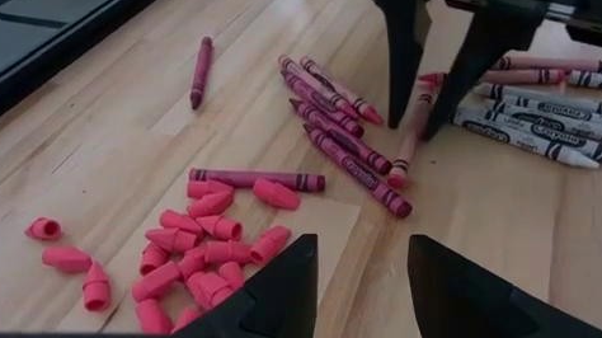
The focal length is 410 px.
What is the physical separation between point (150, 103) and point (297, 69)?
11.0cm

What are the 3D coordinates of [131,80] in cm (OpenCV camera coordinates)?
(-13.2, -6.9, 33.4)

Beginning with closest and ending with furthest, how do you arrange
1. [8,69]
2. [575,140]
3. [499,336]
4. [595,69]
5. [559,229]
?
[499,336] < [559,229] < [575,140] < [595,69] < [8,69]

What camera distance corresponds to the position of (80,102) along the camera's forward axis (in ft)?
1.056

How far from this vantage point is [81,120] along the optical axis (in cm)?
30.5

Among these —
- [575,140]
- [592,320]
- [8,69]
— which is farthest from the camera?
[8,69]

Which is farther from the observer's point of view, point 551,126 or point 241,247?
point 551,126

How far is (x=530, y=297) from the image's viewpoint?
0.217 feet

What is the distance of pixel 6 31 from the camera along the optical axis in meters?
2.345

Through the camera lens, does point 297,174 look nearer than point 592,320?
No

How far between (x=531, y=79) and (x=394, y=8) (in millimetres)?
113

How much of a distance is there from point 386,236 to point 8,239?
20.6 centimetres

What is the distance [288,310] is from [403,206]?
0.147 m

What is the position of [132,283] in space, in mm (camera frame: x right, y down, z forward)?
(-81, 56, 202)

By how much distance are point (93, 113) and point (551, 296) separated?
30.8cm

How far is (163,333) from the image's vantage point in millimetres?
171

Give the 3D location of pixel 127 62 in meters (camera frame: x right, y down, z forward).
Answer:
(-0.144, -0.088, 0.355)

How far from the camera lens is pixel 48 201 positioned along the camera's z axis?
0.251 m

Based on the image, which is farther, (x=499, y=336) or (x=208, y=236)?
(x=208, y=236)

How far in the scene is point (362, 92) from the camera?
28.2 centimetres

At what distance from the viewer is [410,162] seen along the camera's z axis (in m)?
0.230

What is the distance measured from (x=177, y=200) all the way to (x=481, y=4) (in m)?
0.190

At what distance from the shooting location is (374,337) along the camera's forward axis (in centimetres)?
16.6
